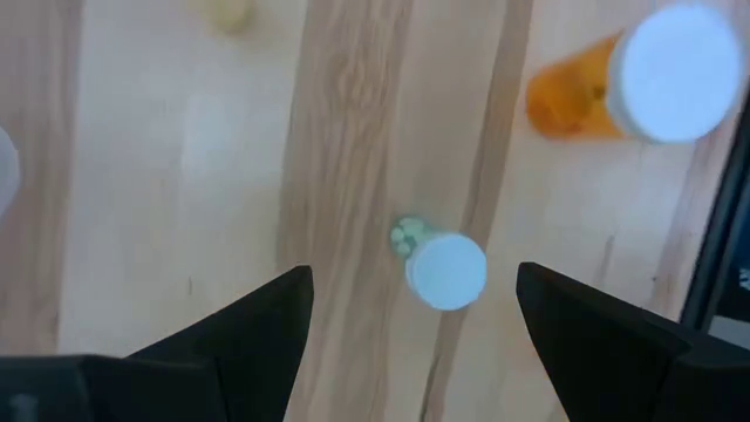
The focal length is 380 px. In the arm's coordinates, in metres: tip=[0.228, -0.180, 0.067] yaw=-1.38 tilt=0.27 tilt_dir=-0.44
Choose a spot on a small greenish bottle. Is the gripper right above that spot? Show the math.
Small greenish bottle: pixel (445, 270)
Spot straight below the gripper: (402, 268)
Gap right in the image ≈ 0.014 m
Gap up in the image ≈ -0.001 m
Image right, in the arm's axes = (cos(yaw), sin(yaw)) = (cos(-1.38), sin(-1.38)) = (0.190, -0.982)
Image up, in the arm's axes = (-sin(yaw), cos(yaw)) = (0.982, 0.190)
Move = gap right × image right + gap up × image up = 0.014 × (0.190, -0.982) + (-0.001) × (0.982, 0.190) = (0.002, -0.014) m
New position = tip + move = (0.228, -0.180) + (0.002, -0.014) = (0.230, -0.194) m
Length of the move = √(0.002² + (-0.014)²) = 0.014 m
Lined up (within 0.02 m)? 0.014 < 0.02, so yes
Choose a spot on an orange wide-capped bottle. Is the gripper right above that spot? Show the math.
Orange wide-capped bottle: pixel (673, 70)
Spot straight below the gripper: (402, 268)
Gap right in the image ≈ 0.083 m
Gap up in the image ≈ 0.062 m
Image right, in the arm's axes = (cos(yaw), sin(yaw)) = (cos(-1.38), sin(-1.38)) = (0.190, -0.982)
Image up, in the arm's axes = (-sin(yaw), cos(yaw)) = (0.982, 0.190)
Move = gap right × image right + gap up × image up = 0.083 × (0.190, -0.982) + 0.062 × (0.982, 0.190) = (0.077, -0.070) m
New position = tip + move = (0.228, -0.180) + (0.077, -0.070) = (0.305, -0.250) m
Length of the move = √(0.077² + (-0.070)²) = 0.104 m
Lined up (within 0.02 m)? 0.104 ≥ 0.02, so no
